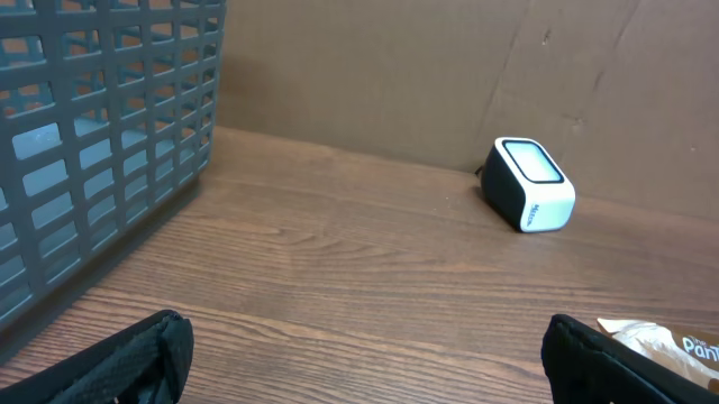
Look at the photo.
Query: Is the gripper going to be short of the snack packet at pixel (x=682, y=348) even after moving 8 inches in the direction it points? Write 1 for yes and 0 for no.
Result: 0
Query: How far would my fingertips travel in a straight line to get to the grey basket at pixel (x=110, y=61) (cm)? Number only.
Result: 23.0
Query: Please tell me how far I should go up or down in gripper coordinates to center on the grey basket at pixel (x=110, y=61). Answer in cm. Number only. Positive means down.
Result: -5.3
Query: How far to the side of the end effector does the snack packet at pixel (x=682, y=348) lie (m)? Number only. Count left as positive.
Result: -0.275
